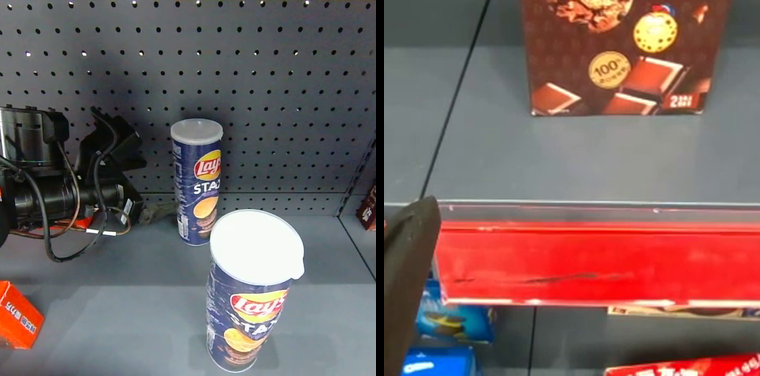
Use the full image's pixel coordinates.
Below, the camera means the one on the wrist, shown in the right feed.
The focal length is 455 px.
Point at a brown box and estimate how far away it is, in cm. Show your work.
Position in the image: (626, 41)
Endpoints: (525, 47), (718, 47)
Apparent span = 718 - 525 = 193 px
Real span: about 8.8 cm
Depth = focal length * real span / apparent span = 455 * 8.8 / 193 = 20.7 cm
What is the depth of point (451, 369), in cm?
43.1
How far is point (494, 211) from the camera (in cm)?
19.7
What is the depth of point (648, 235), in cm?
18.9
